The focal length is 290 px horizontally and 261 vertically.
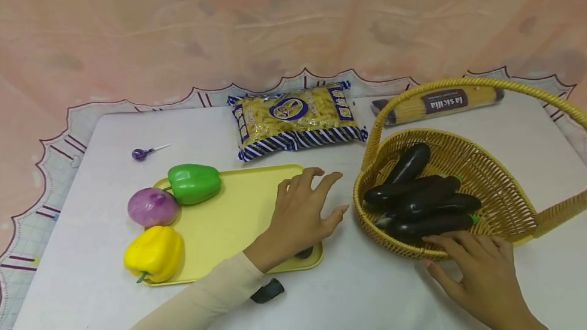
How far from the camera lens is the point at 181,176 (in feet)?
1.62

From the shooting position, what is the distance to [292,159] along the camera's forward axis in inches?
22.53

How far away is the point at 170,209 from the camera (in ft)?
1.61

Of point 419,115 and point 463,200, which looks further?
point 419,115

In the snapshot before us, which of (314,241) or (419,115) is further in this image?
(419,115)

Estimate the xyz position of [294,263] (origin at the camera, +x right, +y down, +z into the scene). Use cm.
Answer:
(0.2, 18.0, 46.7)

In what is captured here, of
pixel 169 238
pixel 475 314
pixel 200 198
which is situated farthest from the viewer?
pixel 200 198

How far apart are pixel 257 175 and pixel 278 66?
0.25 meters

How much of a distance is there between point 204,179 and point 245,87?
0.25 m

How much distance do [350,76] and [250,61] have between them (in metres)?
0.22

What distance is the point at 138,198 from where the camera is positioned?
471mm

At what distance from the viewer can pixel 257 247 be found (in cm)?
36.9

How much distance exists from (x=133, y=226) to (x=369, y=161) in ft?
1.44

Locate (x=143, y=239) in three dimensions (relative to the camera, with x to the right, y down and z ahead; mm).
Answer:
(-232, 127, 436)

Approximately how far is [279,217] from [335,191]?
0.20 meters

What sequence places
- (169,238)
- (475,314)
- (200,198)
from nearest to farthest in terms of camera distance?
(475,314)
(169,238)
(200,198)

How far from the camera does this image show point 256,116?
0.59 m

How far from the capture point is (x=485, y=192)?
1.641ft

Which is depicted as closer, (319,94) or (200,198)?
(200,198)

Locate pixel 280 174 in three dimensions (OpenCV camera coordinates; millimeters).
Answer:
(-26, 21, 560)

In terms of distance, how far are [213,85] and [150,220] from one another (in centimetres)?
33.4

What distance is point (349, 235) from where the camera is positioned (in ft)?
1.62

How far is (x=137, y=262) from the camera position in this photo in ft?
1.34
